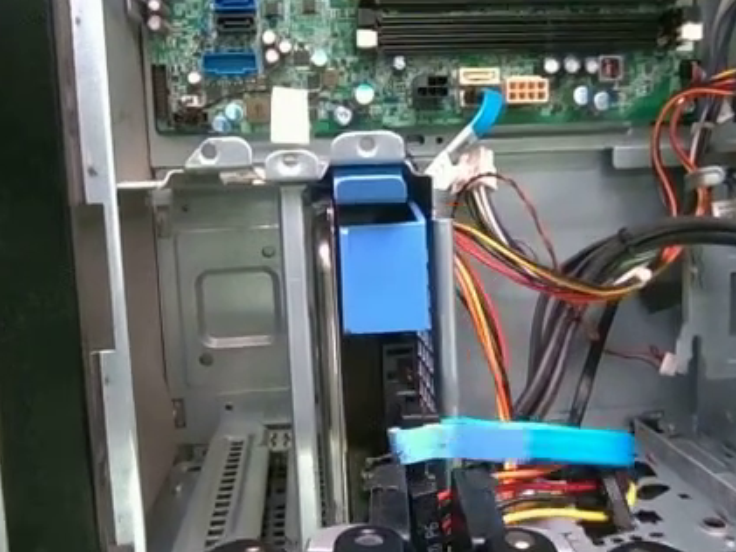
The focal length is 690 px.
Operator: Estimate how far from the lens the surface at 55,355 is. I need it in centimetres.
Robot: Approx. 14.8 cm
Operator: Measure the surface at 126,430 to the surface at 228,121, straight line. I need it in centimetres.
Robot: Approx. 17.3 cm
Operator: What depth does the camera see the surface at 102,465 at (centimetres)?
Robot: Approx. 15.6 cm
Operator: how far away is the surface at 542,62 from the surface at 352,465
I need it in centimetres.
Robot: Approx. 20.8 cm
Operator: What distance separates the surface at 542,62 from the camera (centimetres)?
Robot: Approx. 30.5 cm
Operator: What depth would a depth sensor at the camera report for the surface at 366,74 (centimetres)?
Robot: Approx. 30.2 cm
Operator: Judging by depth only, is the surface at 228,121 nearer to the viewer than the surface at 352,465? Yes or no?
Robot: No
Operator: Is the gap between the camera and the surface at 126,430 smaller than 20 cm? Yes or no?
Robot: Yes
